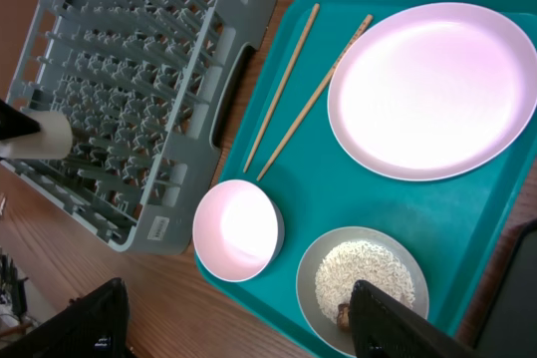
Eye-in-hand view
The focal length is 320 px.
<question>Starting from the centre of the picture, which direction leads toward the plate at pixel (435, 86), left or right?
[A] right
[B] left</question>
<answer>[A] right</answer>
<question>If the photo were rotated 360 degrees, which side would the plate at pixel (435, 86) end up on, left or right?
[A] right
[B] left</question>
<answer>[A] right</answer>
